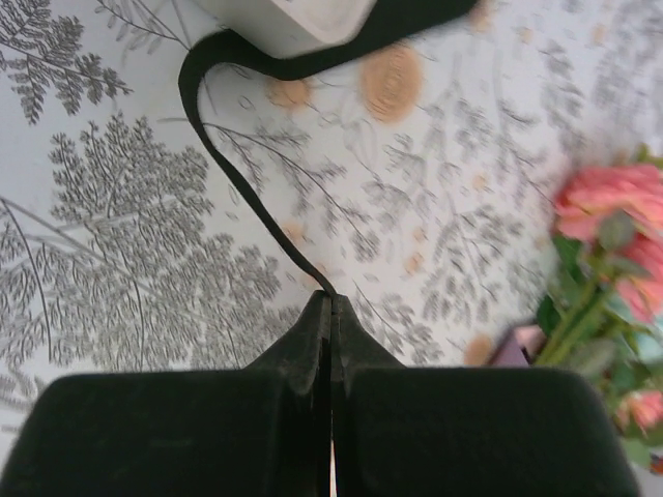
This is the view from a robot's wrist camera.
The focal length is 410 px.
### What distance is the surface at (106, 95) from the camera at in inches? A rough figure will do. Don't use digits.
six inches

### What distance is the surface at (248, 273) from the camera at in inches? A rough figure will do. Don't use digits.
eight inches

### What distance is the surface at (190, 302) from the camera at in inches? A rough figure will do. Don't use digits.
seven inches

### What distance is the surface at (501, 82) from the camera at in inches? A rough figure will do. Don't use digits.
nine inches

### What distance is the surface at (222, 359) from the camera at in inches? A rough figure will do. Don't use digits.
eight inches

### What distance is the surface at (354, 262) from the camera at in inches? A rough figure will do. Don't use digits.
nine inches

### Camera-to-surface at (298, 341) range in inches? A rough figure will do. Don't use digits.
four inches

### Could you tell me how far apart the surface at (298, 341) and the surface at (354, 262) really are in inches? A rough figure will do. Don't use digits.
five inches

